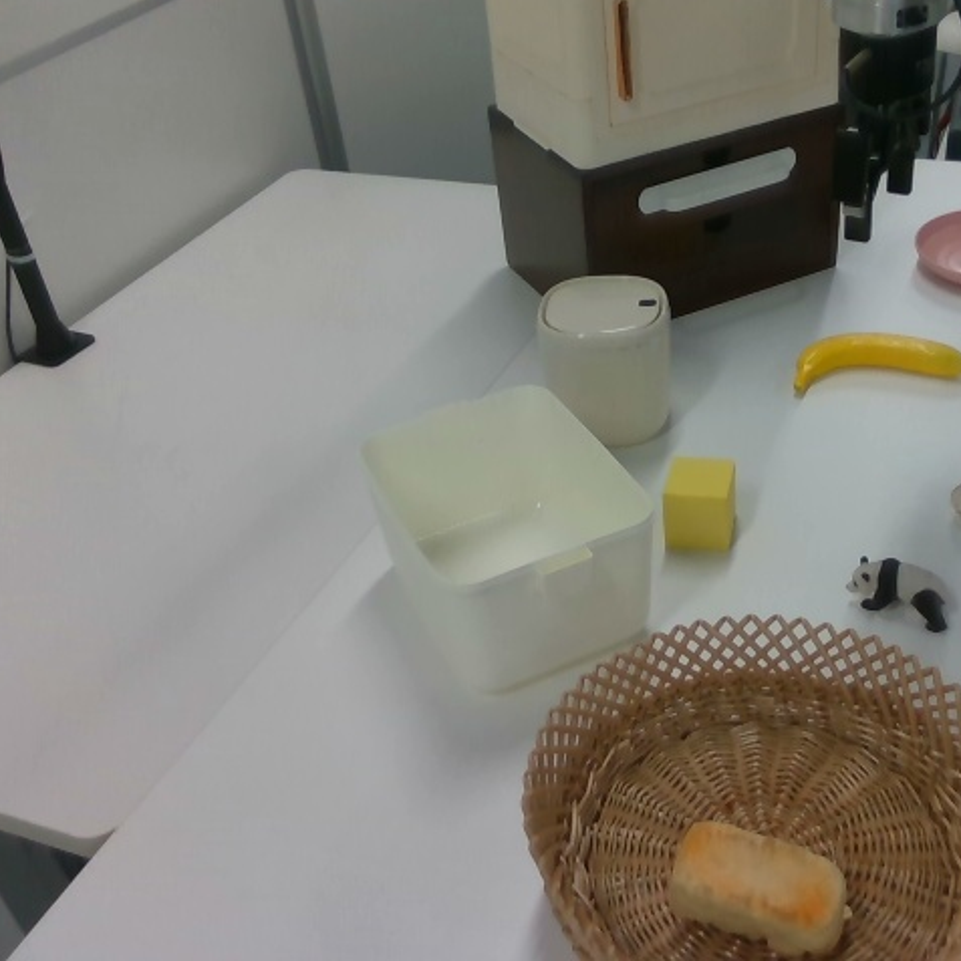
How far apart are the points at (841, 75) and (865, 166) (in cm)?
7.8
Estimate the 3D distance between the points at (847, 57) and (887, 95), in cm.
4.3
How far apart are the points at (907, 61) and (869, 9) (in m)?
0.053
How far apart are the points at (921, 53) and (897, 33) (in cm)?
2.6
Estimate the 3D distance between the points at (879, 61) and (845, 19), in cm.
4.1
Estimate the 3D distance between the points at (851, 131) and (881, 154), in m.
0.045
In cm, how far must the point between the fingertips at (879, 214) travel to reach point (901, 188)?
4.5
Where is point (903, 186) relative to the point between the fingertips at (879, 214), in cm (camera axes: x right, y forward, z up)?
2.6, 2.2, 2.9
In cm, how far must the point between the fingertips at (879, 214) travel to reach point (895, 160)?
5.4
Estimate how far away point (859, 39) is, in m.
0.949
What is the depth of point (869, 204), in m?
1.002
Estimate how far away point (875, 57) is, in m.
0.940
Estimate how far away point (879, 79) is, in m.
0.948
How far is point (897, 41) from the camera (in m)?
0.939
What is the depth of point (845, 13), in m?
0.928
